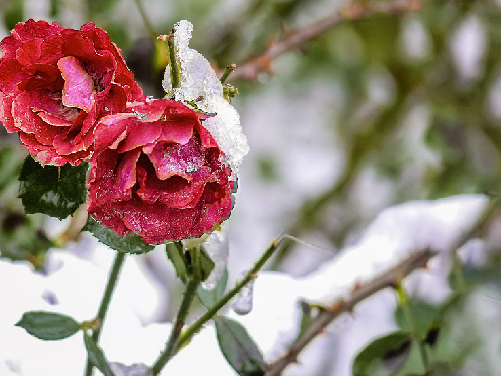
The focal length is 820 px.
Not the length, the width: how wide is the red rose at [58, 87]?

54 millimetres

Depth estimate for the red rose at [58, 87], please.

329 millimetres

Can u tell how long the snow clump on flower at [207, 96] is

60 millimetres

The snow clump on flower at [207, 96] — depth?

321 millimetres

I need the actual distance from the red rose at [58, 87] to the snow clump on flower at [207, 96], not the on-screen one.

60 millimetres

